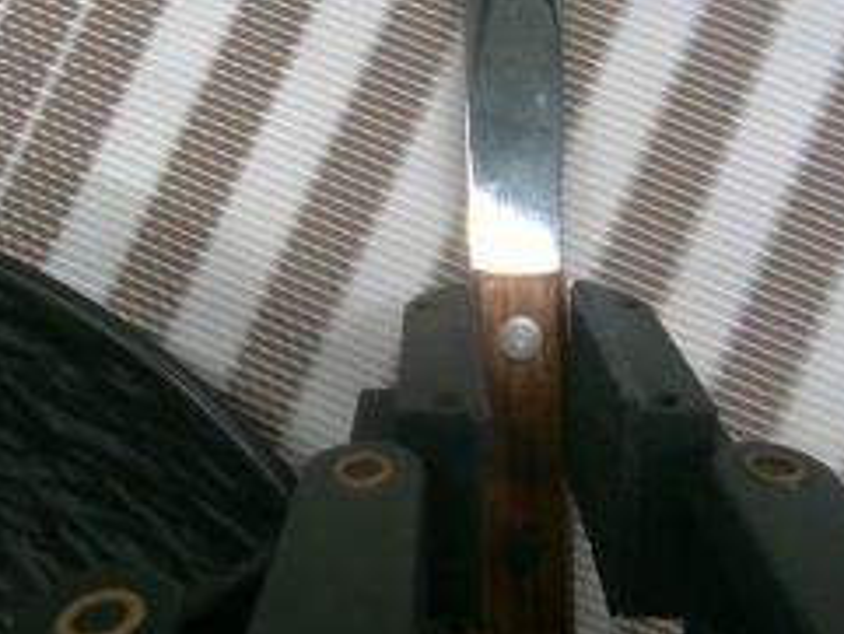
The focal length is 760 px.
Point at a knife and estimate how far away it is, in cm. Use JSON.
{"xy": [520, 148], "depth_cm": 9.4}
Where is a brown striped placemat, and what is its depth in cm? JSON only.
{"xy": [124, 78], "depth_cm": 12.2}
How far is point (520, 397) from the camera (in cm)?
9.4
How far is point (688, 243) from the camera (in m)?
0.12
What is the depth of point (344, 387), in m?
0.12
